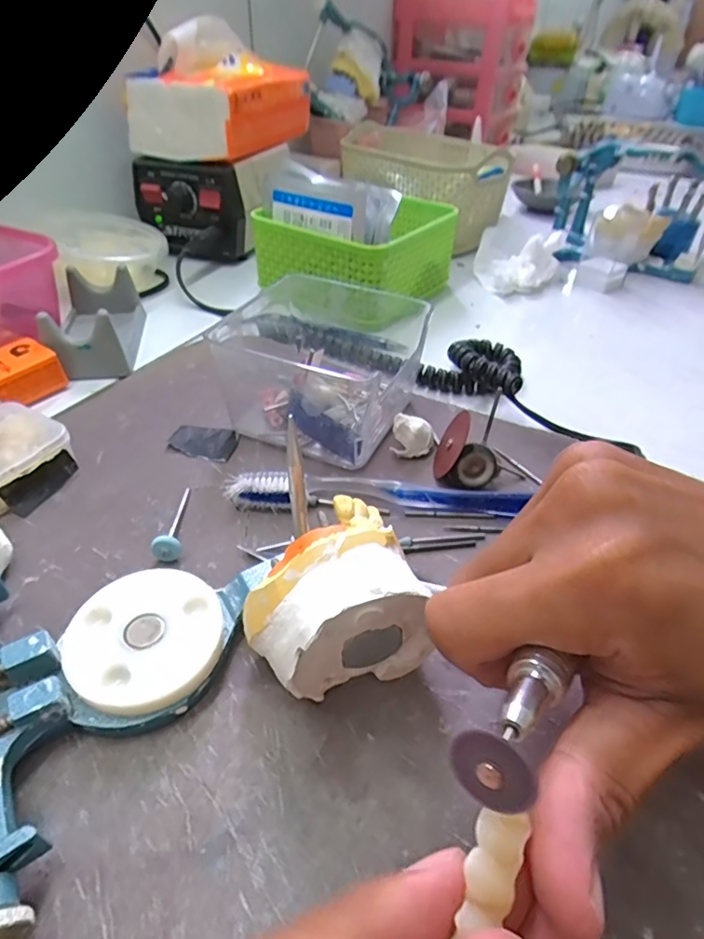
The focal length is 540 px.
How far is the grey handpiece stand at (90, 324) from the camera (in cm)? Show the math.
Opposite edges: (73, 268), (73, 381)
Physical size ≈ 7.9 cm
Size in pixels = 381 - 268 = 113 px
Distance = focal length × physical size / size in pixels = 540 × 7.9 / 113 = 37.8 cm
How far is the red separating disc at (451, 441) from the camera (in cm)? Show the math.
Opposite edges: (469, 411), (434, 477)
Physical size ≈ 3.9 cm
Size in pixels = √((469 - 434)² + (477 - 411)²) = 75 px
Distance = focal length × physical size / size in pixels = 540 × 3.9 / 75 = 28.1 cm
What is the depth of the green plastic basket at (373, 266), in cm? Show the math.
Opposite edges: (253, 236), (453, 251)
Physical size ≈ 16.9 cm
Size in pixels = √((453 - 253)² + (251 - 236)²) = 201 px
Distance = focal length × physical size / size in pixels = 540 × 16.9 / 201 = 45.4 cm
